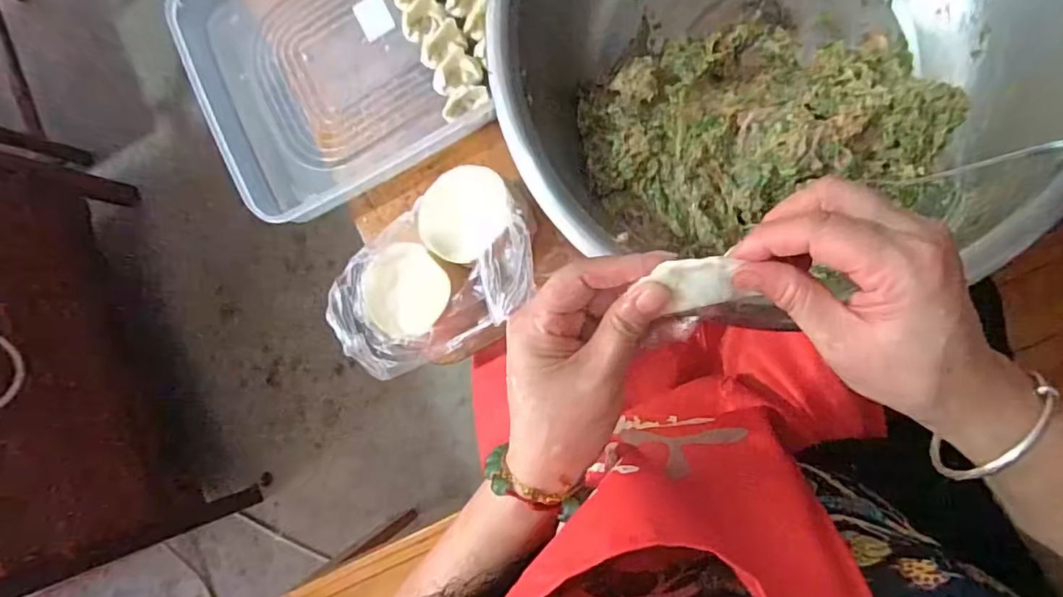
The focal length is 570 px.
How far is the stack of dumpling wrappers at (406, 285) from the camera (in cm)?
44.8
